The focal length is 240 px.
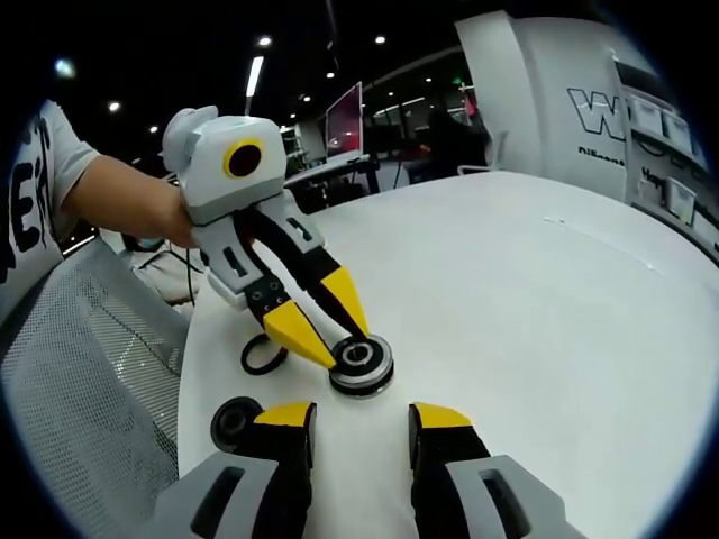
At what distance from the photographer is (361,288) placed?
0.806 feet

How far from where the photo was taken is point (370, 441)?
0.111 metres

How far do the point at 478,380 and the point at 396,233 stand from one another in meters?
0.271

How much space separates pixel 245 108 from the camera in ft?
9.170

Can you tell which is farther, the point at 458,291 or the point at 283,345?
the point at 458,291

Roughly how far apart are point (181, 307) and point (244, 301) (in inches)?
29.88

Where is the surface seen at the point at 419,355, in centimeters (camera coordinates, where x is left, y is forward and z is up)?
(-4.0, 15.8, -4.8)

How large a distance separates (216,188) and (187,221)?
2.30 inches

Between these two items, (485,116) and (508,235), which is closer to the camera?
(508,235)

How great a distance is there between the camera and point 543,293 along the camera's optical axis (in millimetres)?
177

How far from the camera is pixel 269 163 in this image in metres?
0.136

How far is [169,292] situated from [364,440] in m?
0.886

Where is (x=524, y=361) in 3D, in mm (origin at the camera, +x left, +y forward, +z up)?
(-111, 129, -50)

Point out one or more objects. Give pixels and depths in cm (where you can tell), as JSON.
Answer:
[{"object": "wheel", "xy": [362, 364], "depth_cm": 13.7}, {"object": "mesh chair", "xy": [100, 371]}]

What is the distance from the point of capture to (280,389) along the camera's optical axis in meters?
0.153

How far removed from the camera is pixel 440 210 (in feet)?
1.407

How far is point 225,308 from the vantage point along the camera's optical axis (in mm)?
266

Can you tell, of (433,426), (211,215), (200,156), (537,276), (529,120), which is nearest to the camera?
(433,426)
